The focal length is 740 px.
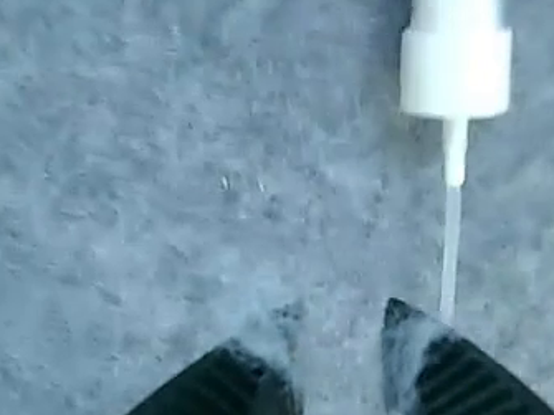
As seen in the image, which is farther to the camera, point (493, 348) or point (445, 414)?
point (493, 348)

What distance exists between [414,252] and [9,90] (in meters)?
0.107

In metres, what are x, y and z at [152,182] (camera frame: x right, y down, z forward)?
(-0.031, -0.006, 0.191)

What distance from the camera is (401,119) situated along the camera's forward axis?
17.5cm

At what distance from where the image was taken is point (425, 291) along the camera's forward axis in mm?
192

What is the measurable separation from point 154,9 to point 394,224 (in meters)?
0.076

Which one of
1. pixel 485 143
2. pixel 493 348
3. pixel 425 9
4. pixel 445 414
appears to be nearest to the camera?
pixel 445 414

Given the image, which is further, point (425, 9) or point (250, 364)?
point (425, 9)

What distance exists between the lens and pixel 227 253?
0.196 metres

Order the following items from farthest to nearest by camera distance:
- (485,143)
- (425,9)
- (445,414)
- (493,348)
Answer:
(493,348) > (485,143) > (425,9) > (445,414)

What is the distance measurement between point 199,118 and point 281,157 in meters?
0.022

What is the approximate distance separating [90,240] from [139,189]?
21 millimetres

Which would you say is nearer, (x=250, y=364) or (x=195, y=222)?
(x=250, y=364)

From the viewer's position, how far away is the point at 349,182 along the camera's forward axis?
0.601ft

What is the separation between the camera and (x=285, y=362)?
0.388 feet

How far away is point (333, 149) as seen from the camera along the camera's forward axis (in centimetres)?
18.0

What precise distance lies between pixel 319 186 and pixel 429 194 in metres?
0.027

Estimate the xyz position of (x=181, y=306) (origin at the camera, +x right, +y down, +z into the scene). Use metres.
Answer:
(-0.026, 0.027, 0.204)

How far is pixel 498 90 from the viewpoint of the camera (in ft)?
0.500

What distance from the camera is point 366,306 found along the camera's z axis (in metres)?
0.196

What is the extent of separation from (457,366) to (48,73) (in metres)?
0.122

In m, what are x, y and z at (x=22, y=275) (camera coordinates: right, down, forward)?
(-0.068, 0.018, 0.207)

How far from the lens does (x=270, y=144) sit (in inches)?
7.18
